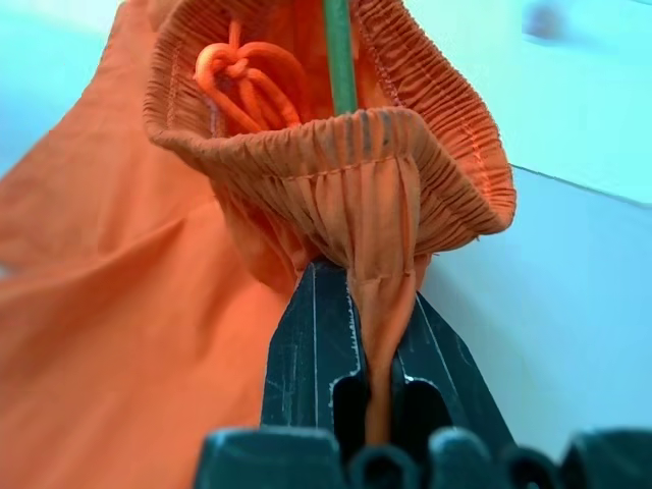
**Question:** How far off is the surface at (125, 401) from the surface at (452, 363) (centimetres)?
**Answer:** roughly 13.9 cm

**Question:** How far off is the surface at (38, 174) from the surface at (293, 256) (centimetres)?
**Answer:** roughly 21.6 cm

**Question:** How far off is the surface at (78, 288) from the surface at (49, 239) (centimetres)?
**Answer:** roughly 4.6 cm

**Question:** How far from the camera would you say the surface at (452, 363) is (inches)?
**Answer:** roughly 2.4 in

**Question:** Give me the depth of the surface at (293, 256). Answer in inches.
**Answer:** roughly 3.6 in

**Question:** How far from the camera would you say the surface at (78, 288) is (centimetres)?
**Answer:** roughly 18.2 cm

